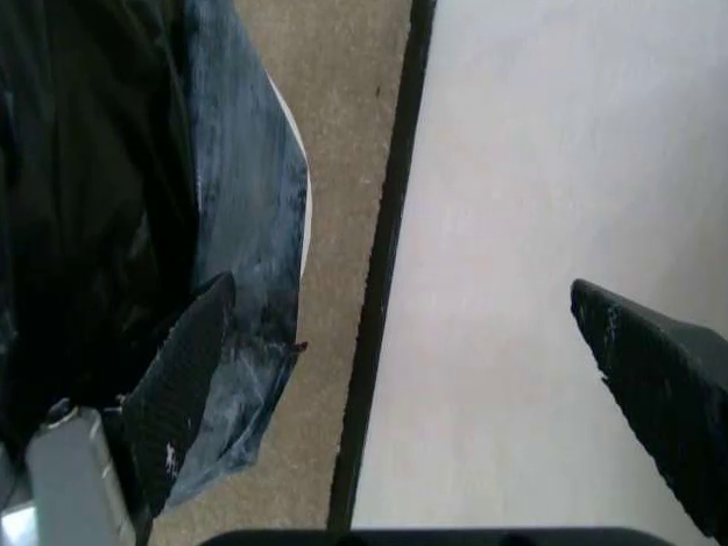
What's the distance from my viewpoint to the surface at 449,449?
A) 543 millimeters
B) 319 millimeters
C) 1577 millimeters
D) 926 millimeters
B) 319 millimeters
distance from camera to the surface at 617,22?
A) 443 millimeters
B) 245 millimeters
B) 245 millimeters
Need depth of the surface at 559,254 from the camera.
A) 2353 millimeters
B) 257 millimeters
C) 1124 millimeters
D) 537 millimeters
B) 257 millimeters
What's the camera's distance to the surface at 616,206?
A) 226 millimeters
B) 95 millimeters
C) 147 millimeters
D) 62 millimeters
A) 226 millimeters
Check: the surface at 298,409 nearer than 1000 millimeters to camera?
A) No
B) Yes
B) Yes
